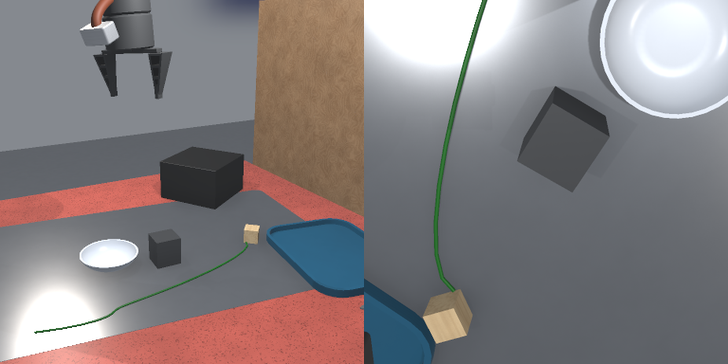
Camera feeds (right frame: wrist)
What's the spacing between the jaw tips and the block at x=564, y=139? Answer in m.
Around 0.257 m.
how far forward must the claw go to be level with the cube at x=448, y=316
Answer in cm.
Around 28.8 cm.
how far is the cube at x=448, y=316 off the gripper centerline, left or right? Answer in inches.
3.4 in left.
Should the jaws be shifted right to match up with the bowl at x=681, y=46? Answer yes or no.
Yes.
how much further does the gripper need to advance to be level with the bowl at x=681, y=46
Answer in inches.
Around 11.7 in.
